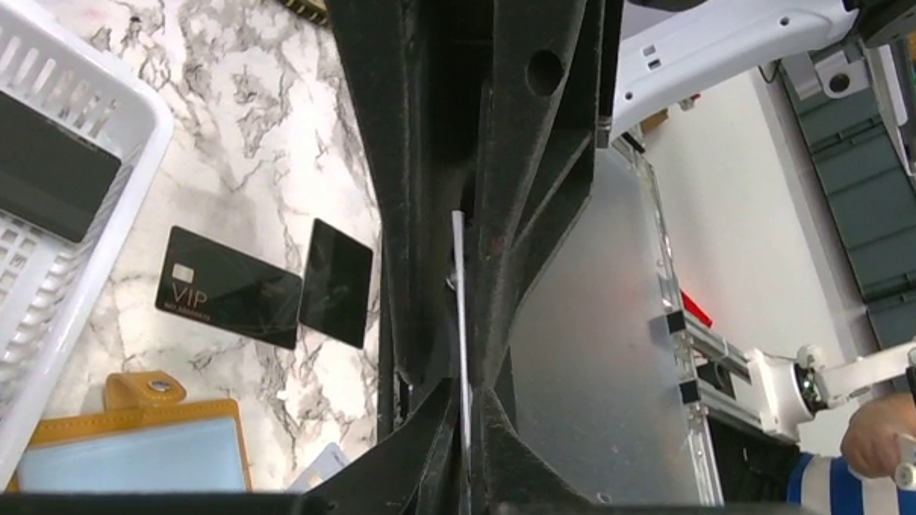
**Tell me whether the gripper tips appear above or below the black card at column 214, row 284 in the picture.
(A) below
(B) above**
A

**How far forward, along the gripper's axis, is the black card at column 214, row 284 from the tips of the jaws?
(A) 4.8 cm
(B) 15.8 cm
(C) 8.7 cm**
B

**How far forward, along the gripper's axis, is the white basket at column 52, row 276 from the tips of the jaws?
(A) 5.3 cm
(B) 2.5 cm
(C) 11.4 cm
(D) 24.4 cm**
C

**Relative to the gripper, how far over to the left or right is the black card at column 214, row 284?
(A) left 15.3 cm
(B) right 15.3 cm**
A

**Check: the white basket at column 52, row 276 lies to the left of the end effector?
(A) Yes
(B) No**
A

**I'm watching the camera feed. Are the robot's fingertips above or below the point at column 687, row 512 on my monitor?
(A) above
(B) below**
A

